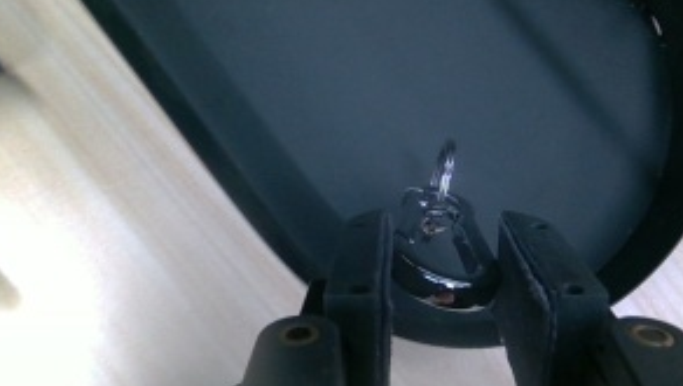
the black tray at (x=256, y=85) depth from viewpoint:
184mm
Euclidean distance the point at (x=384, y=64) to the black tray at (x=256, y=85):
45mm
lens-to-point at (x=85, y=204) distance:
188mm
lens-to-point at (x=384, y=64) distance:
180mm
